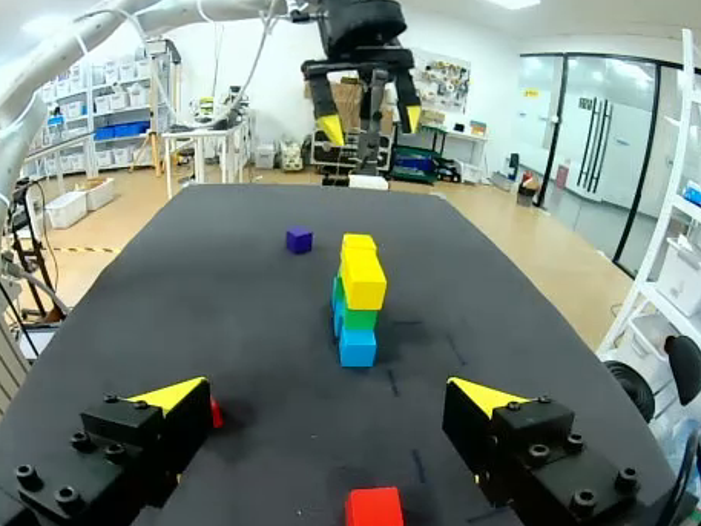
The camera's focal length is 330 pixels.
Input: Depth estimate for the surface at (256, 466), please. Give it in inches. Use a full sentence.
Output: From the viewpoint of this photo, the surface at (256, 466) is 7.7 in away.
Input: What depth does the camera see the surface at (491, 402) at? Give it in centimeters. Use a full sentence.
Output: From the lens, the surface at (491, 402) is about 8.1 cm away.
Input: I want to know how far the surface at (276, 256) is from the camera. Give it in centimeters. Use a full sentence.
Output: The surface at (276, 256) lies at roughly 47.0 cm from the camera.
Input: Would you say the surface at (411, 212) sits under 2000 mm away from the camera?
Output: yes
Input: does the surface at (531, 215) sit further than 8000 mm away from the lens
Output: no
